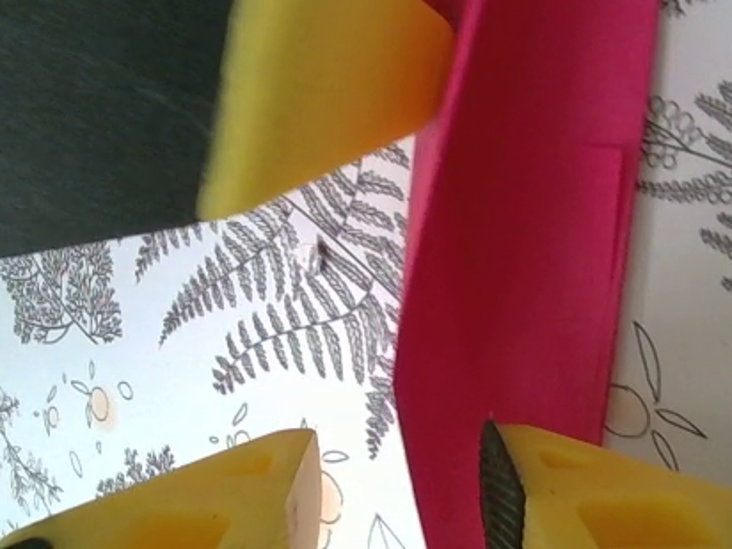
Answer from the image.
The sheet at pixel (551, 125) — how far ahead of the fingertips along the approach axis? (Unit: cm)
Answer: Looks like 3.4 centimeters.
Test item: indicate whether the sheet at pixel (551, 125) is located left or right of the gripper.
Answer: Looks like right.
